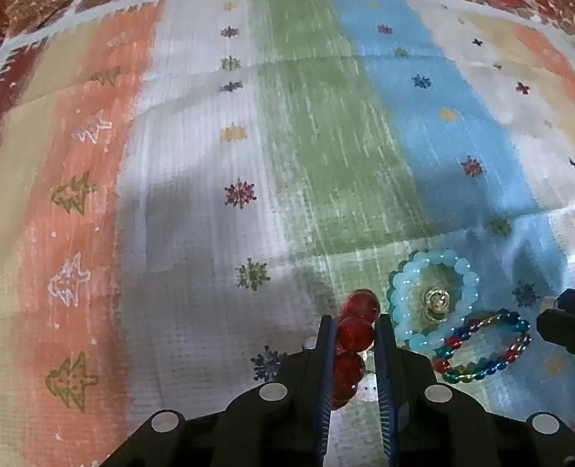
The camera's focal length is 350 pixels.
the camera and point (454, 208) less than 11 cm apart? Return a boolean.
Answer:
false
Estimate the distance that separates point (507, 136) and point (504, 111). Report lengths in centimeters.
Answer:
The direct distance between point (507, 136) and point (504, 111) works out to 4.2 cm.
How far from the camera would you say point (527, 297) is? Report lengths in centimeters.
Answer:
Point (527, 297) sits 21.3 cm from the camera.
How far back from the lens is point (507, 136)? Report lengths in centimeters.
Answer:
In this image, the depth of point (507, 136) is roughly 28.8 cm.
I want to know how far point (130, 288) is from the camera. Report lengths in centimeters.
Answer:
The range from the camera to point (130, 288) is 20.9 cm.
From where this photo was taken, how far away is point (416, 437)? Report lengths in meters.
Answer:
Seen from the camera, point (416, 437) lies at a depth of 0.062 m.
